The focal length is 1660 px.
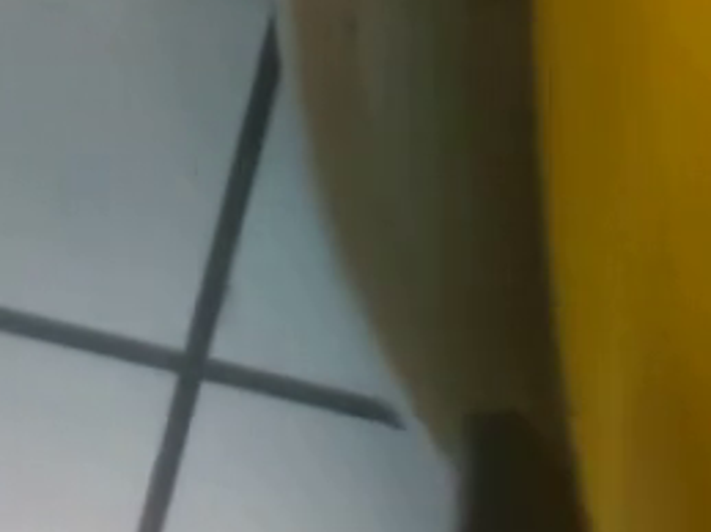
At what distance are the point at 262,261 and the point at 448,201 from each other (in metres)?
0.023

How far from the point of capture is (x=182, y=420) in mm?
176

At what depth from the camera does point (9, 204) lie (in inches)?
6.73

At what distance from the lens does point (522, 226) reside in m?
0.165

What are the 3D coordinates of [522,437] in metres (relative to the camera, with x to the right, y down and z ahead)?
(0.011, 0.012, 0.113)

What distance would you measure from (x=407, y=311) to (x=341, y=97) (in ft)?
0.072

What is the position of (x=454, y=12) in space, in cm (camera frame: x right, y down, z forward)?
(1.0, -2.5, 16.2)

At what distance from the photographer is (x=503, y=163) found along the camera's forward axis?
164 millimetres

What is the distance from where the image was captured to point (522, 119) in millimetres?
164

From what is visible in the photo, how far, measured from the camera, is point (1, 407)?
174mm

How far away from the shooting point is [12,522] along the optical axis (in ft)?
0.579

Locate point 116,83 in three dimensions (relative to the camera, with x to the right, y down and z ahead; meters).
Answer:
(-0.025, -0.019, 0.170)

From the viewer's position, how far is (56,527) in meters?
0.177

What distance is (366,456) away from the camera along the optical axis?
179 millimetres
